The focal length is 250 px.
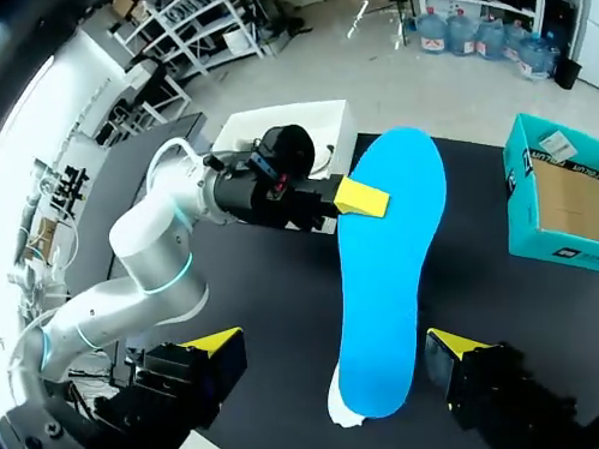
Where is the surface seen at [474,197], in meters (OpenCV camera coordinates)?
(0.403, -0.070, 0.482)

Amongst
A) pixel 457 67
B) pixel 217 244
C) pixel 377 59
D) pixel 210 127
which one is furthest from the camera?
pixel 210 127

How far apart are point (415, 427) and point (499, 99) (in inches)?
85.00

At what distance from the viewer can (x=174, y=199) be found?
311mm

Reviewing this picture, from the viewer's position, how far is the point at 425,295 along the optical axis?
17.97 inches

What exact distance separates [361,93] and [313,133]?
147.8 cm

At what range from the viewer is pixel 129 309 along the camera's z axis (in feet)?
0.946

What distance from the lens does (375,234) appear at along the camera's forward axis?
19.2 cm

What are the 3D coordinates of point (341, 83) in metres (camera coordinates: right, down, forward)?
(0.327, -1.251, 1.957)

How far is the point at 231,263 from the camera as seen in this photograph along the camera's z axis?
68.2 cm

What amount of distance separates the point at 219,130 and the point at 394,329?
2618 millimetres

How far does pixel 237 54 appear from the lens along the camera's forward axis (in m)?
2.827

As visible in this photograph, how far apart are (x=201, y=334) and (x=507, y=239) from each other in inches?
32.73

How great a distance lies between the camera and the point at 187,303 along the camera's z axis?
32.5 cm

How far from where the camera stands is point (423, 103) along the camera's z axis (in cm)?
155.4

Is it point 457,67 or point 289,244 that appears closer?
point 289,244

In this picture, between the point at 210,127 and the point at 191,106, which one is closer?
the point at 210,127

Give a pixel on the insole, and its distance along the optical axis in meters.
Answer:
(391, 257), 0.180 meters
